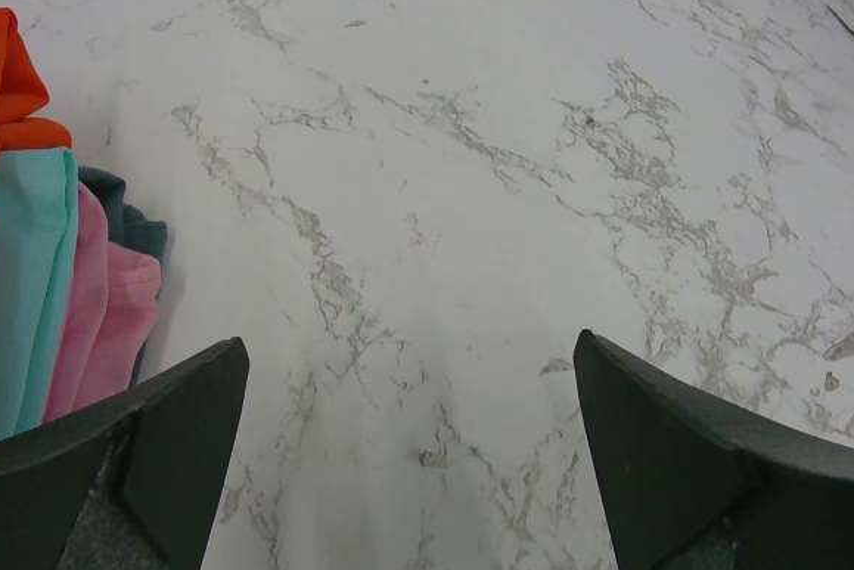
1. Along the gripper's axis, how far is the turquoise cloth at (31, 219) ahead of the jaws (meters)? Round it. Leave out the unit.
0.05
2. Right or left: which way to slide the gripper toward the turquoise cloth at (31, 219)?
left
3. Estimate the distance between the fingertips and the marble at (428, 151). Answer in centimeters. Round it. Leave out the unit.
16
